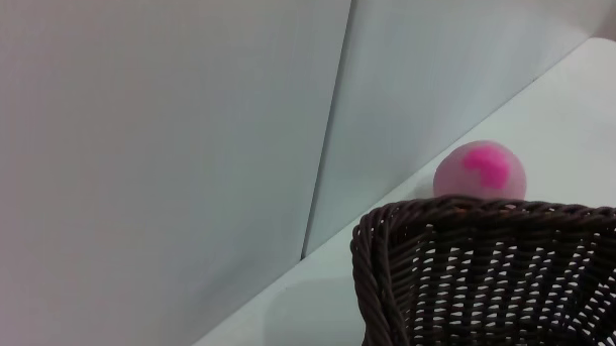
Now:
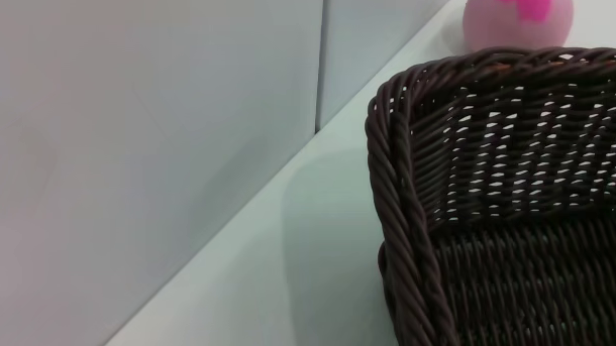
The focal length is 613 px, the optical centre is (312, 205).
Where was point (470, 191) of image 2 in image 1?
[434, 318]
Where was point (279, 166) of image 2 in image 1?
[267, 284]
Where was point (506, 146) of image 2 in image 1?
[465, 279]
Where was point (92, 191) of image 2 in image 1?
[118, 264]
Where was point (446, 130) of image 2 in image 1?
[415, 260]
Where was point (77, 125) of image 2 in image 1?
[124, 201]
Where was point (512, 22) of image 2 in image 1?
[475, 186]
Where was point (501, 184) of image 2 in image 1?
[461, 314]
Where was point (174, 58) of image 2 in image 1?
[207, 163]
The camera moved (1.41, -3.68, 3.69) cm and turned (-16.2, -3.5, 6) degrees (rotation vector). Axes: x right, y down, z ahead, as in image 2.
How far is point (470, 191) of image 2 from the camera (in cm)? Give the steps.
Match in image 1: (434, 318)
Lens distortion: small
With the camera's turn undone = (434, 318) rotated by (16.2, 3.5, -6) degrees = (475, 128)
Shift in y = 128 - 191 = -63 px
Pixels from centre = 128 - 205 = -77 px
Depth = (focal length × move down - pixels from centre × move ahead) / shift = (613 × (-3.68) - (-77) × 3.69) / (-63) = (-2255.84 - (-284.13)) / (-63) = -1971.71 / (-63) = 31.3 cm
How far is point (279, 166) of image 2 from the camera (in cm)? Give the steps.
Match in image 1: (267, 284)
Lens distortion: small
With the camera's turn undone = (267, 284) rotated by (16.2, 3.5, -6) degrees = (304, 112)
Shift in y = 112 - 166 = -54 px
Pixels from centre = 112 - 205 = -93 px
Depth = (focal length × move down - pixels from centre × move ahead) / shift = (613 × (-3.68) - (-93) × 3.69) / (-54) = (-2255.84 - (-343.17)) / (-54) = -1912.67 / (-54) = 35.4 cm
